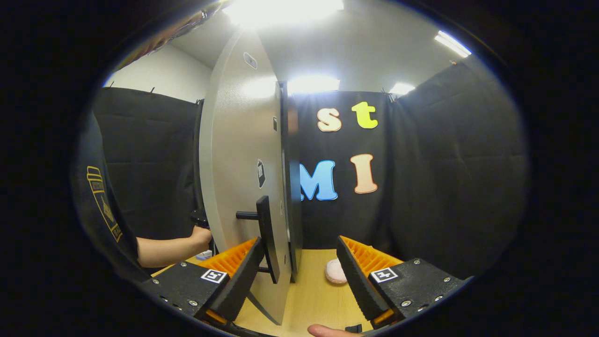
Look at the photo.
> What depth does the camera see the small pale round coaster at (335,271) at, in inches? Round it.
It's roughly 19 inches from the lens.
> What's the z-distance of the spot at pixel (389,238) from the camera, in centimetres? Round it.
83 centimetres from the camera.
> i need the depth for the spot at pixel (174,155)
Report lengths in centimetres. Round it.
About 83 centimetres from the camera.
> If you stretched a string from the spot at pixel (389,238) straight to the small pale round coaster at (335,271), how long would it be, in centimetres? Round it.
That's roughly 61 centimetres.
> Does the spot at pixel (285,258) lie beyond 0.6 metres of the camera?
no
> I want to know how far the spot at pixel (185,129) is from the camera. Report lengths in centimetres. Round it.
Its depth is about 95 centimetres.
